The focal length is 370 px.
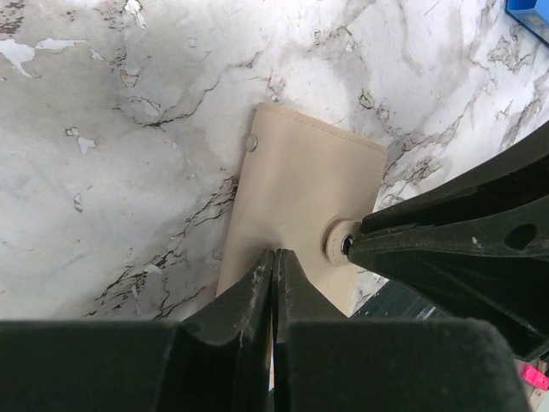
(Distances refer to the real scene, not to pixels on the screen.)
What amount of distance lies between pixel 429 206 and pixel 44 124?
0.437ft

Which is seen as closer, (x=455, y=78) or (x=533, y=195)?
(x=533, y=195)

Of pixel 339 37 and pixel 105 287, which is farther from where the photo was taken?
pixel 339 37

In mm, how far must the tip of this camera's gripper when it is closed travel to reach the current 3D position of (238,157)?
43

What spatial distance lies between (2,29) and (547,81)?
0.449 metres

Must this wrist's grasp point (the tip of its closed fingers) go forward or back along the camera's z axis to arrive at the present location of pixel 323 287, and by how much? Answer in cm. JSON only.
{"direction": "forward", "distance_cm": 2.7}

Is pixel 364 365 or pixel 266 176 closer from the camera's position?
pixel 364 365

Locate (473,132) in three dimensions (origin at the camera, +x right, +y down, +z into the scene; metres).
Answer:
(0.156, -0.057, 0.280)

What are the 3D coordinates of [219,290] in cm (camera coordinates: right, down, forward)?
(-2.2, 3.5, 15.3)

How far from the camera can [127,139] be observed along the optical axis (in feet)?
0.401

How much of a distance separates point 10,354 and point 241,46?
0.130 metres

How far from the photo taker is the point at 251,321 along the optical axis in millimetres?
79

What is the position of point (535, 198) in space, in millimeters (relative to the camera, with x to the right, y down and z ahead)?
(87, -2, 118)

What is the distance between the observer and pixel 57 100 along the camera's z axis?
108 millimetres

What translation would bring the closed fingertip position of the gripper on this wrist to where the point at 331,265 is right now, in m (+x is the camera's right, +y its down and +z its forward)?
(0.025, 0.007, 0.025)

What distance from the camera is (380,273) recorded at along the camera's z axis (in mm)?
163

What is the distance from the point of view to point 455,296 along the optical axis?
145 mm

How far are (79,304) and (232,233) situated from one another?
2.21 inches

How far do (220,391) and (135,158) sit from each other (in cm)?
9.1

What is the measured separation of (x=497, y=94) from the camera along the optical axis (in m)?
0.293

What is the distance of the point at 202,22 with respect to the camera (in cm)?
12.9

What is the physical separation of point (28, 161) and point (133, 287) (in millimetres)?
53

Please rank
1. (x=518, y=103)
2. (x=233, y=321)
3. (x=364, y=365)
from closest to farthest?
(x=364, y=365)
(x=233, y=321)
(x=518, y=103)

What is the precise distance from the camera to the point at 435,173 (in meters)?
0.256

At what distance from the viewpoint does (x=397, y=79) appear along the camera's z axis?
0.205 meters

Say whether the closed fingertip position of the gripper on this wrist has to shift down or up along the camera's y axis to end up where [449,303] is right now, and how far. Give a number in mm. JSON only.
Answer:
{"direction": "down", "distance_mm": 19}

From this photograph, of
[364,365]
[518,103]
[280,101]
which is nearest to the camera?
[364,365]
